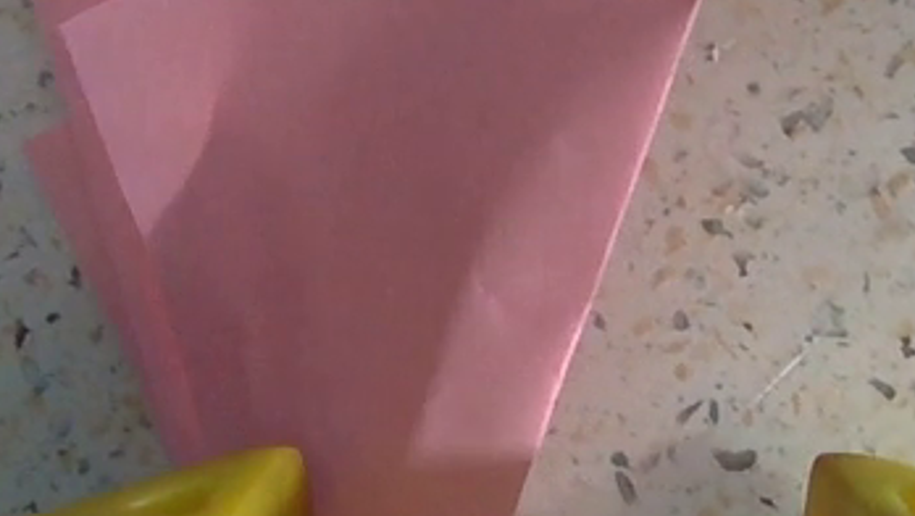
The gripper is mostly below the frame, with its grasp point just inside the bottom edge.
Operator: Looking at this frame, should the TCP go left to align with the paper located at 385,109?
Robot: yes
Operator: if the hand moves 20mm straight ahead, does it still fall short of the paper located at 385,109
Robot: yes
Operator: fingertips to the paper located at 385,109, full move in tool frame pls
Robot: left: 20mm / up: 20mm / forward: 41mm
